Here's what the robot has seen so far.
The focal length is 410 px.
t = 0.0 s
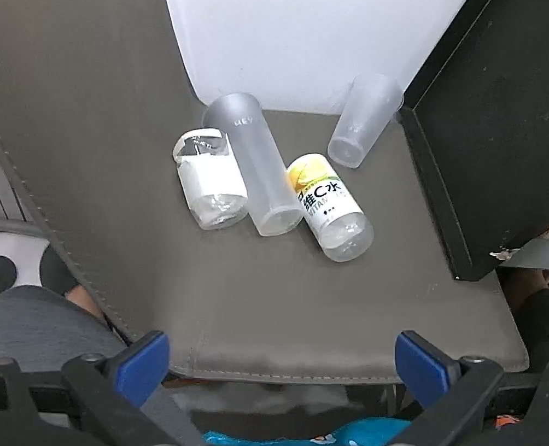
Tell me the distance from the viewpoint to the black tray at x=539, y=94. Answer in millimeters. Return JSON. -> {"estimate_mm": 391}
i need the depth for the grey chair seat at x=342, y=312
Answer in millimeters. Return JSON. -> {"estimate_mm": 416}
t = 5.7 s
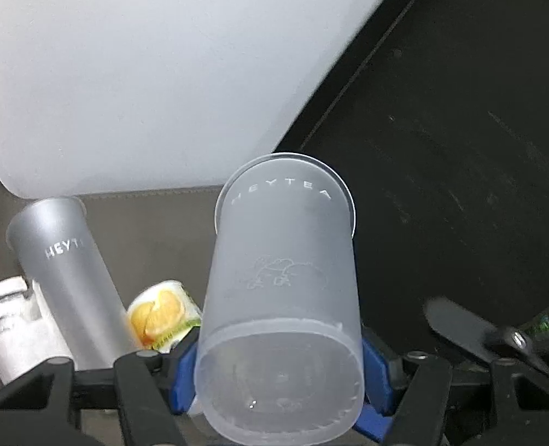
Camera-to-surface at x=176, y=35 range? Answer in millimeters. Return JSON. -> {"estimate_mm": 358}
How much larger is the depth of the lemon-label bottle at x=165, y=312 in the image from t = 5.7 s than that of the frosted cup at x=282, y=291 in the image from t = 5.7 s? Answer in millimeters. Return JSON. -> {"estimate_mm": 202}
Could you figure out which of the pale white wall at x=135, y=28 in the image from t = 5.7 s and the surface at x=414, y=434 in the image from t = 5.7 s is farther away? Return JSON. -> {"estimate": "pale white wall at x=135, y=28 in the image from t = 5.7 s"}
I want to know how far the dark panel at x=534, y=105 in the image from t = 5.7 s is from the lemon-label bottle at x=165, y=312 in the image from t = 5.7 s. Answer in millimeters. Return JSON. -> {"estimate_mm": 350}
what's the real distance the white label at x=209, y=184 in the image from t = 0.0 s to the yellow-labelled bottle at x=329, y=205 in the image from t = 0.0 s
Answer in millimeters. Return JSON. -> {"estimate_mm": 131}
